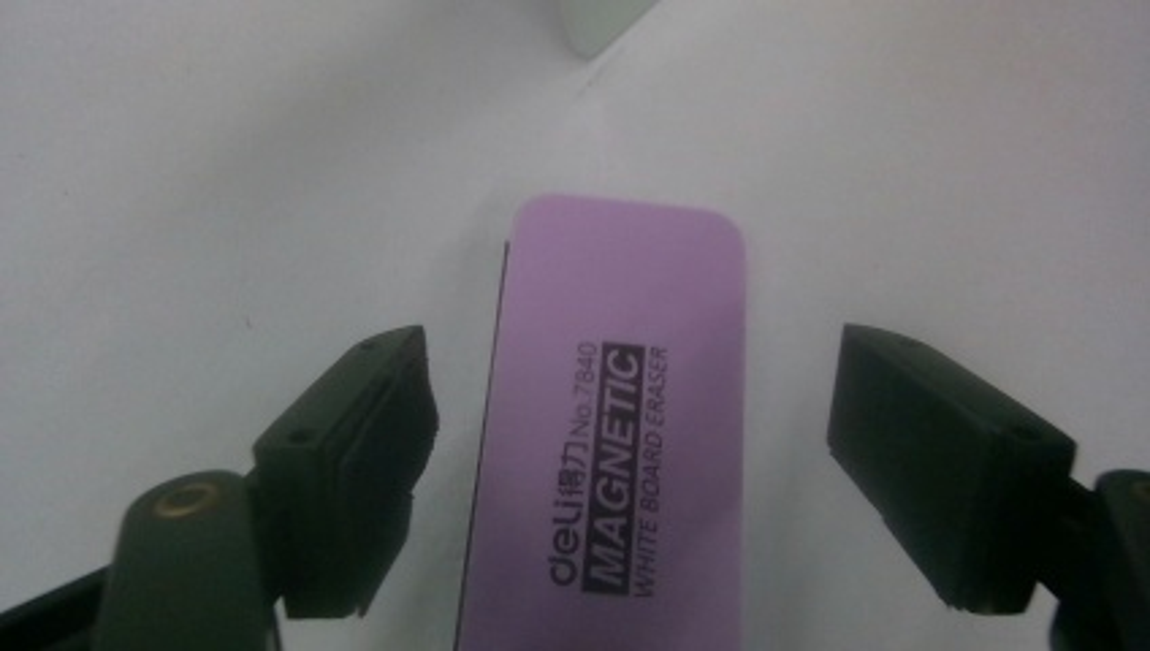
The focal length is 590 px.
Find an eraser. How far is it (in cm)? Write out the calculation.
Position in the image: (606, 554)
Endpoints: (488, 422), (743, 427)
Size in the image = sqrt((743 - 488)^2 + (427 - 422)^2) = 255 px
Real size ≈ 5.0 cm
Distance = focal length * real size / size in the image = 590 * 5.0 / 255 = 11.6 cm
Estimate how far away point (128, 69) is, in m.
0.16
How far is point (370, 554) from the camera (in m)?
0.07
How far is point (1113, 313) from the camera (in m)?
0.16
